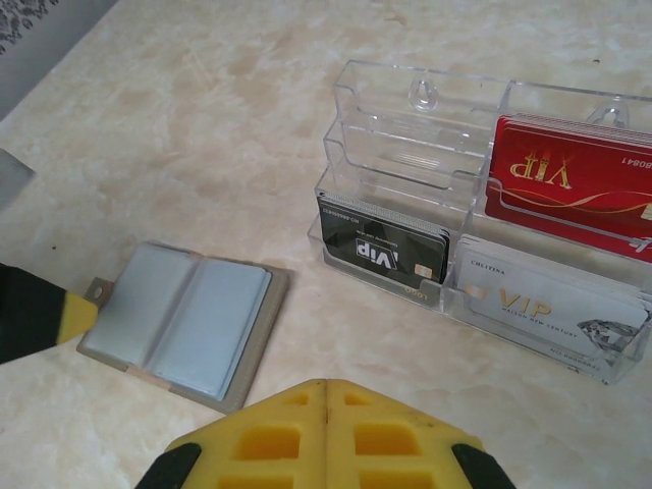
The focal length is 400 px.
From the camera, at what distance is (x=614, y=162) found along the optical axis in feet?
0.58

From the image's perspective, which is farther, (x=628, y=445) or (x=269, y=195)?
(x=269, y=195)

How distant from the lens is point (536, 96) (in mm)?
321

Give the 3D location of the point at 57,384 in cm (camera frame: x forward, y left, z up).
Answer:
(31.1, 21.1, -10.7)

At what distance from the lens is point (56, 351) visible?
328 mm

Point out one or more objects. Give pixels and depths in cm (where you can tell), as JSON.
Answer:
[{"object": "holder", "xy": [187, 324], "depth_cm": 29.5}, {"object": "clear acrylic compartment tray", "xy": [408, 112]}, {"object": "red card", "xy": [571, 184], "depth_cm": 19.3}]

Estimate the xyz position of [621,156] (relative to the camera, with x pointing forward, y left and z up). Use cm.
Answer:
(17.3, -12.9, 4.0)

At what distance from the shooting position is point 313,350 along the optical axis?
26.9 centimetres

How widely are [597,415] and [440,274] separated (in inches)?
4.25

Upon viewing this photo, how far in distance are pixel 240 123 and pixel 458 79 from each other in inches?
8.38

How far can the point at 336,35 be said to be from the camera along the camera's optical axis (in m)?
0.44

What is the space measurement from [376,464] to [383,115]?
0.34 metres

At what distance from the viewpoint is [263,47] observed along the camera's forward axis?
1.529 ft

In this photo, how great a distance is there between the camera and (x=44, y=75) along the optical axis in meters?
0.60

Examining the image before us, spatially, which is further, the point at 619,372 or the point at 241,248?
the point at 241,248

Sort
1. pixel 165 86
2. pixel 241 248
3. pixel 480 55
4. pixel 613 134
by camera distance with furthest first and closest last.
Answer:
pixel 165 86 → pixel 480 55 → pixel 241 248 → pixel 613 134

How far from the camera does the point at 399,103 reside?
36.0cm

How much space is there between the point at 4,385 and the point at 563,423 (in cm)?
40.7
